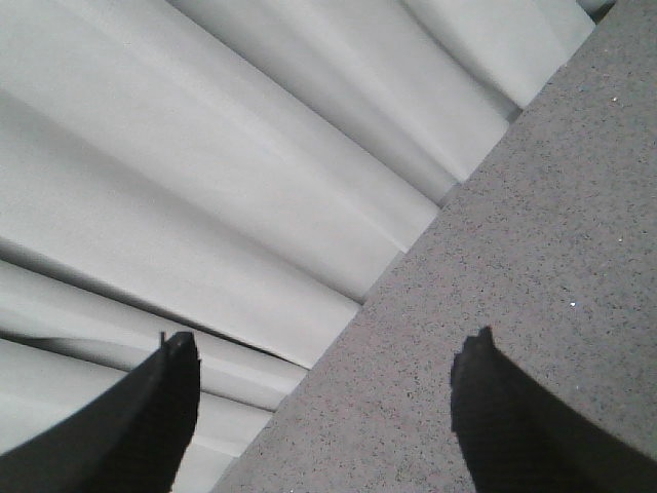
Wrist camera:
Operator: How far apart, point to point, are the point at <138, 200> and the point at <82, 293>?
Options: 0.216 m | 0.098 m | 0.145 m | 0.320 m
Robot: 0.098 m
Operator: The point at <202, 442> vs the point at <26, 324>: is the first one nearer the camera?
Options: Yes | No
Robot: No
Operator: Camera-to-point at <138, 200> range?
Options: 0.467 m | 0.881 m
Robot: 0.467 m
